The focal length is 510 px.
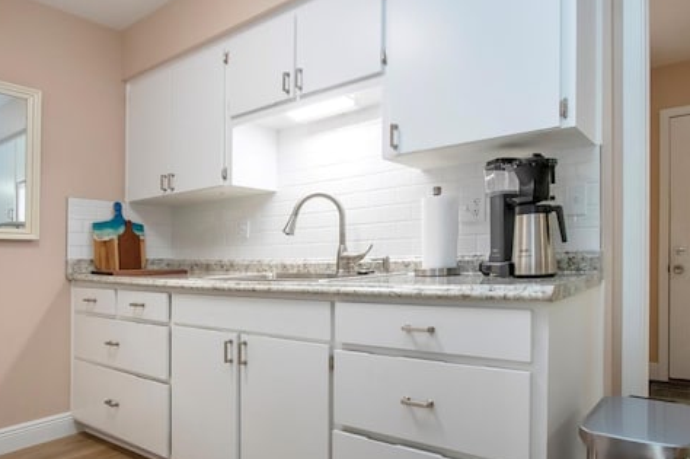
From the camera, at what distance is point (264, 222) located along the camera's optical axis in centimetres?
290

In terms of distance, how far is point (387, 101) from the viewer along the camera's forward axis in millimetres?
2049

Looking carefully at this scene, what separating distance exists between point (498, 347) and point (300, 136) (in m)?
1.73

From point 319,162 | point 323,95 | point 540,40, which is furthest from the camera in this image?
point 319,162

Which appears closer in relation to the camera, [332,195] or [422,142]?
[422,142]

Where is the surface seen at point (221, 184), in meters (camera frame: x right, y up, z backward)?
(-0.65, 0.24, -2.65)

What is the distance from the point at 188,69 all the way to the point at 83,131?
775 millimetres

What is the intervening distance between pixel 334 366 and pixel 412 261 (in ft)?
2.55

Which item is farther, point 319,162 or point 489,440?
point 319,162

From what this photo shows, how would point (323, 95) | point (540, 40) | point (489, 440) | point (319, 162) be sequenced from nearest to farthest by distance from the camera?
point (489, 440) < point (540, 40) < point (323, 95) < point (319, 162)

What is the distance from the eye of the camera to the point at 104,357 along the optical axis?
261cm

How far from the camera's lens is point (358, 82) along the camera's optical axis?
7.01 feet

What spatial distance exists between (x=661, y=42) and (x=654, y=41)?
0.17ft

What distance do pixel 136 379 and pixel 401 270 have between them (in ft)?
4.49

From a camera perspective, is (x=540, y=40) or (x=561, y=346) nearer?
(x=561, y=346)

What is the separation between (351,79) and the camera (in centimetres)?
214

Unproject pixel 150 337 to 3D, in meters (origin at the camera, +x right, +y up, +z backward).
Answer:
(-0.91, -0.50, -2.33)

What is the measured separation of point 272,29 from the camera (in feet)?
8.01

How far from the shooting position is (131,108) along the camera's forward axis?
3.21 metres

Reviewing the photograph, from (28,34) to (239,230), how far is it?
160 cm

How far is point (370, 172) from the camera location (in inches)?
97.4

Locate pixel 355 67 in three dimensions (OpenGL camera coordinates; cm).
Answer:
(4, 67, -212)

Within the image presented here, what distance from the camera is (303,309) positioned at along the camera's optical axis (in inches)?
69.8
